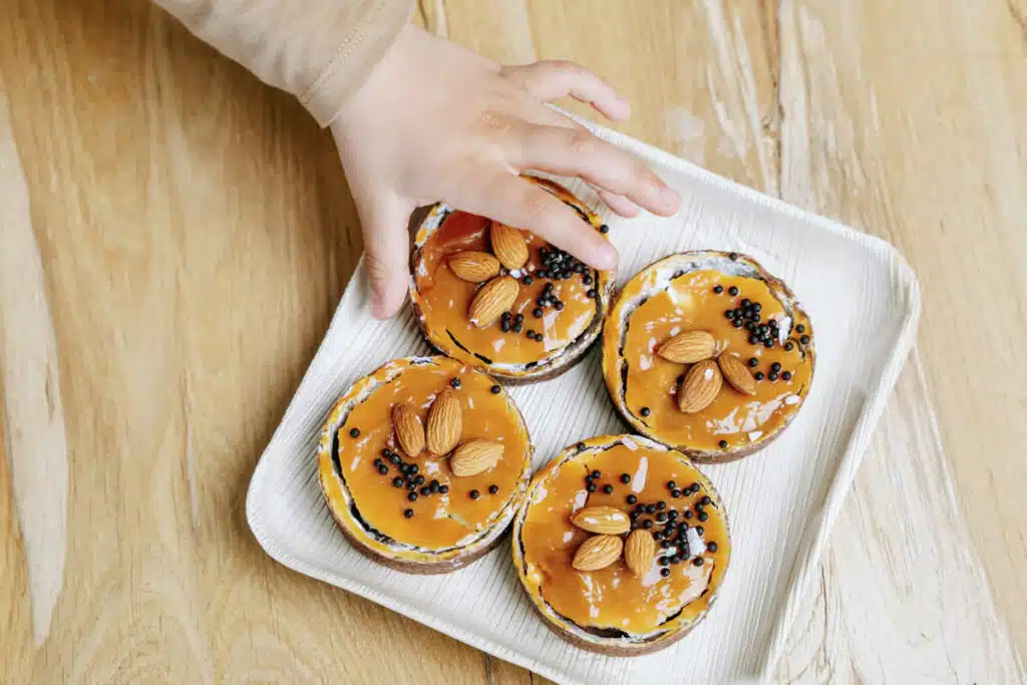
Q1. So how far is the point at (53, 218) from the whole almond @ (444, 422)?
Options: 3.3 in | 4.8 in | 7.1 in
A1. 7.1 in

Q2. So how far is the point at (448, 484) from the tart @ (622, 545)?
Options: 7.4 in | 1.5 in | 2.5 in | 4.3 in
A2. 2.5 in

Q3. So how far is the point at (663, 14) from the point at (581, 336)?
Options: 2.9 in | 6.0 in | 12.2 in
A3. 6.0 in

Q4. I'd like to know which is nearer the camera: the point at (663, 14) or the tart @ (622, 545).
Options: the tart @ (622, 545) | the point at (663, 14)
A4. the tart @ (622, 545)

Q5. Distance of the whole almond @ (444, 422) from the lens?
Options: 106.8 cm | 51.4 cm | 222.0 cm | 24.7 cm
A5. 51.4 cm

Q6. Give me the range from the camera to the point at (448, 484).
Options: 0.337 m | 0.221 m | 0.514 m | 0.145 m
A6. 0.514 m

